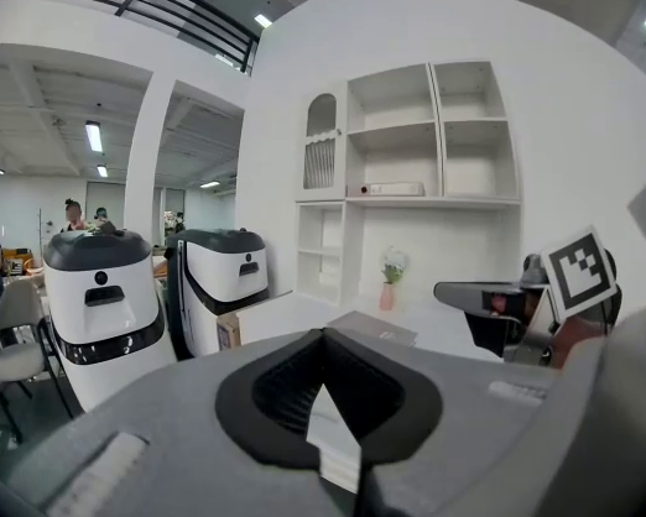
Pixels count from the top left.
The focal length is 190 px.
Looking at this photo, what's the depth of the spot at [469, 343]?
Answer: ~56.5 cm
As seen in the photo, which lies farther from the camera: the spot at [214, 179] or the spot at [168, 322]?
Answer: the spot at [214, 179]
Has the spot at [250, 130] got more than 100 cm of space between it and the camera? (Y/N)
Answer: Y
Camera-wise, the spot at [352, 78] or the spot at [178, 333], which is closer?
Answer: the spot at [352, 78]
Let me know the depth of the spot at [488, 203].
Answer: ~52.3 cm
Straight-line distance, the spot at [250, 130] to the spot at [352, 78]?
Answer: ~125.8 cm
